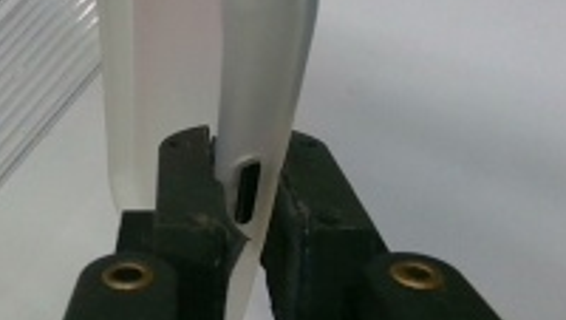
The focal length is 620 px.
Estimate the real-world distance between pixel (43, 92) and pixel (462, 219). Measure in m. Use a full sentence. A straight line from pixel (43, 92) to pixel (462, 219) would be 0.213 meters long.
Pixel (539, 69) vs pixel (174, 46), which is nearer the lens? Use a full sentence. In the depth comparison of pixel (539, 69) and pixel (174, 46), the closer one is pixel (174, 46).
At what distance from the camera does pixel (502, 128) appear (m)? Use a full sentence. Measured from the camera, pixel (502, 128) is 0.247 meters away.
please estimate depth for pixel (403, 9)
Measure in m. Use a full sentence. Pixel (403, 9) appears at a camera distance of 0.286 meters.
Is the distance from the camera to pixel (363, 236) greater than the distance to pixel (43, 92)? Answer yes or no. No.
In this image, is pixel (462, 219) over 0.4 meters away from the camera? Answer yes or no. No.
Checking: how far is pixel (174, 46) from pixel (403, 9) (m)? Use a full sentence. The straight-line distance between pixel (174, 46) and pixel (403, 9) is 0.191 meters.
